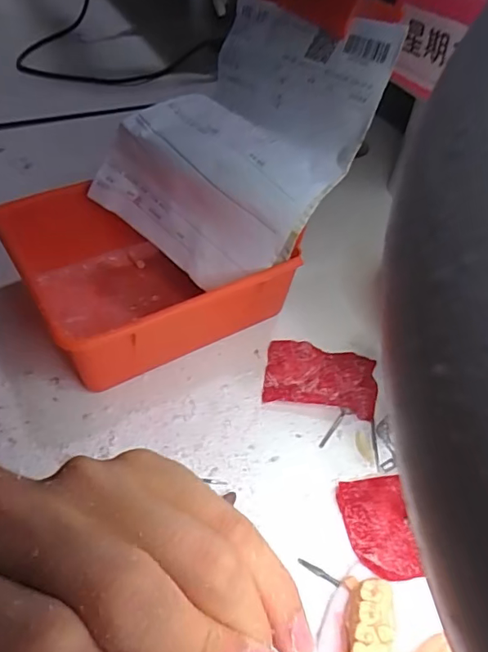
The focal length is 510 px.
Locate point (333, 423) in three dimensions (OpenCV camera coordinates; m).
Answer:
(0.059, 0.064, 0.336)

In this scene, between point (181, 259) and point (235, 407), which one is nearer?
point (235, 407)

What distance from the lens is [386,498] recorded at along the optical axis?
298 millimetres

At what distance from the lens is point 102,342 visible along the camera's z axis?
0.288 meters

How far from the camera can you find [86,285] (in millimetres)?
413

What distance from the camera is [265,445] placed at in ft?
1.057

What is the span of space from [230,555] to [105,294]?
0.315m

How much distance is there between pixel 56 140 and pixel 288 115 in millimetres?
326

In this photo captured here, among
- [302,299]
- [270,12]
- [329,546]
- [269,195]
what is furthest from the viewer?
[302,299]

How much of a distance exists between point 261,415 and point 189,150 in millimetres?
182

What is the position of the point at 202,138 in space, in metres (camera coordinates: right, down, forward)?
(-0.028, -0.125, 0.347)

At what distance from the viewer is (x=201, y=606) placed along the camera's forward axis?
11.6cm

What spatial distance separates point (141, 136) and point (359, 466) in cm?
26.2

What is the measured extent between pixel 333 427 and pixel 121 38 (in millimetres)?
706

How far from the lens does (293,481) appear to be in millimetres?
307

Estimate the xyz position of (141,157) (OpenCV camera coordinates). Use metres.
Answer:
(-0.072, -0.116, 0.358)

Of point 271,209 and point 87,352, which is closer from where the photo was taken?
point 87,352

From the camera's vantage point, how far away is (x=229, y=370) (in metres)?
0.363

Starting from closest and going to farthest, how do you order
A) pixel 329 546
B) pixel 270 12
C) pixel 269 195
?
1. pixel 329 546
2. pixel 269 195
3. pixel 270 12

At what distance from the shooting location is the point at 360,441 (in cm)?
33.0

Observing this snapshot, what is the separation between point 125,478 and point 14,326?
10.77 inches

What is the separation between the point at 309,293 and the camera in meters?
0.426

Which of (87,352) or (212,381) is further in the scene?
(212,381)
